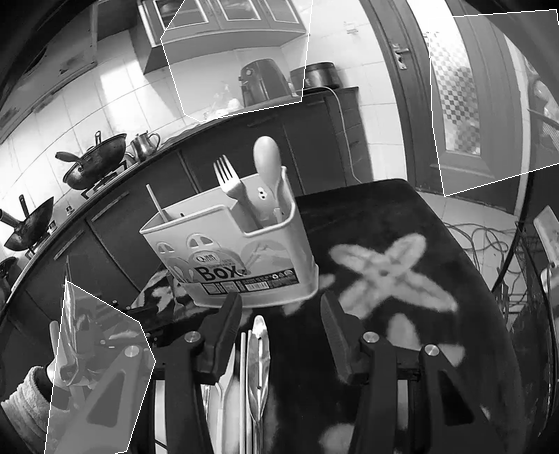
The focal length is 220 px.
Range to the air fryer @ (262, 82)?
That's 35.3 inches.
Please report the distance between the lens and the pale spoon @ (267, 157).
I'd say 8.0 inches.
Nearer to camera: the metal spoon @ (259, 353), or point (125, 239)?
The closer one is the metal spoon @ (259, 353).
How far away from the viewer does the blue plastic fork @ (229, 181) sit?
Its depth is about 9.1 inches.
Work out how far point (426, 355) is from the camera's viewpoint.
About 2.4 inches.
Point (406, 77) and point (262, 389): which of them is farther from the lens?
point (406, 77)
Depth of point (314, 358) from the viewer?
6.9 inches.
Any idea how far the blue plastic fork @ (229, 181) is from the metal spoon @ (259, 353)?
I get 7.3 inches.
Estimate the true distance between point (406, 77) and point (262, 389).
I'd say 59.9 inches.
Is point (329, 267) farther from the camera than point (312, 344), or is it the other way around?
Point (329, 267), I'd say.
